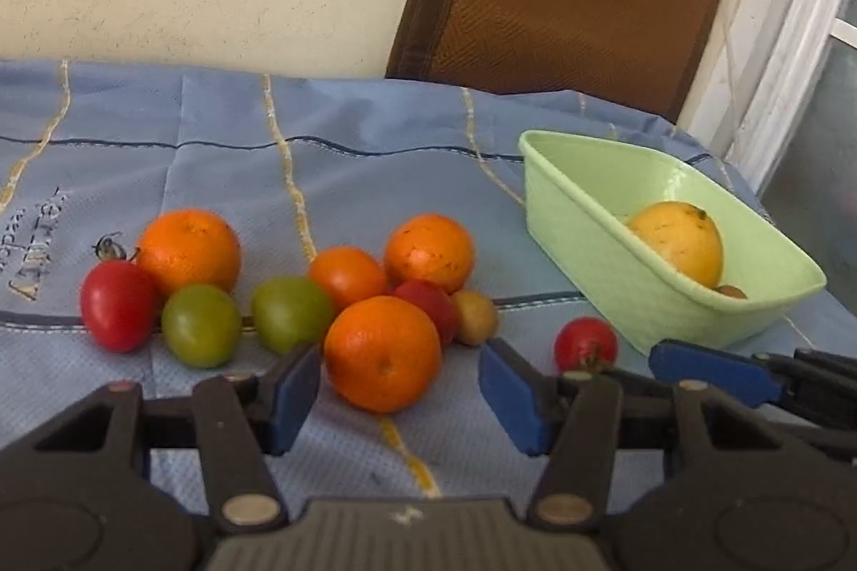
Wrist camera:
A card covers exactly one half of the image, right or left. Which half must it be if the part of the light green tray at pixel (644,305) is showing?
left
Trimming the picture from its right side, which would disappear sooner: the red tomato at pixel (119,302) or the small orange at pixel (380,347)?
the small orange
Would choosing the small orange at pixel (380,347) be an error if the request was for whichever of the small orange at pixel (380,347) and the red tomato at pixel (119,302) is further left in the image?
yes
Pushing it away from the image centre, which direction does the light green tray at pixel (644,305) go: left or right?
right
